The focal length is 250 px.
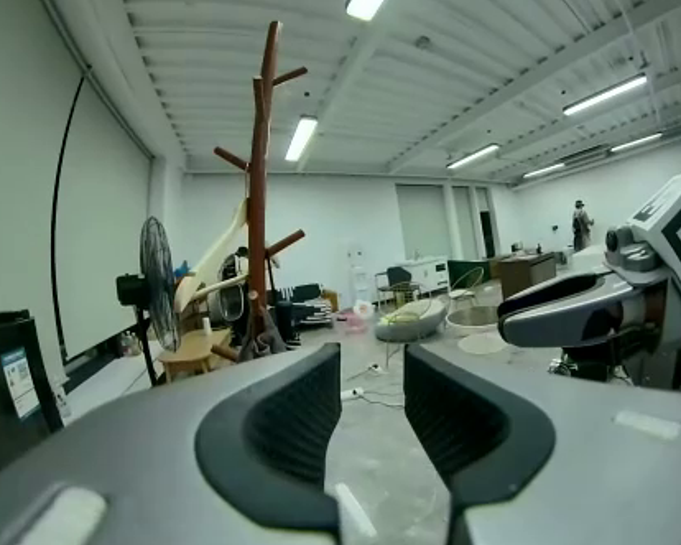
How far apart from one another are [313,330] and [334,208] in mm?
2135

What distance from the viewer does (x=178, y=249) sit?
3256mm

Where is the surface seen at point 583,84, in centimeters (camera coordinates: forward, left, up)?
(165.8, -303.5, 225.1)

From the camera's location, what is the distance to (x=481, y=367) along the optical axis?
74 millimetres

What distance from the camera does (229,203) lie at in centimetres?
385.3

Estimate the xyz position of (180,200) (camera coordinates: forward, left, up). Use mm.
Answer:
(3356, 2438, 994)

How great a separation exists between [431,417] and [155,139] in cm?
335.1

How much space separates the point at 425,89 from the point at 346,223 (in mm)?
2672

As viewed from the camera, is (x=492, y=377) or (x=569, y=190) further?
(x=569, y=190)

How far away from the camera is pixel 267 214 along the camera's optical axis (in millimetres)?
4047

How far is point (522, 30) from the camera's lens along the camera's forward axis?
114.5 cm

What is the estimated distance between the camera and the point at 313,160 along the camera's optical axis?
13.383 ft

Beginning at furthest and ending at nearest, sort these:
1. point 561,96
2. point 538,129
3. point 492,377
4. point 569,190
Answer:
point 569,190, point 538,129, point 561,96, point 492,377

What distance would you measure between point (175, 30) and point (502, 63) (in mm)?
2996

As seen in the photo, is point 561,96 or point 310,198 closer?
point 561,96

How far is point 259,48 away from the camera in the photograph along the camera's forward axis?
1513 millimetres

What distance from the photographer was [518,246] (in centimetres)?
291.9

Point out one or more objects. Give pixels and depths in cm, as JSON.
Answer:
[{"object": "stand", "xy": [260, 208], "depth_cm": 46.0}]
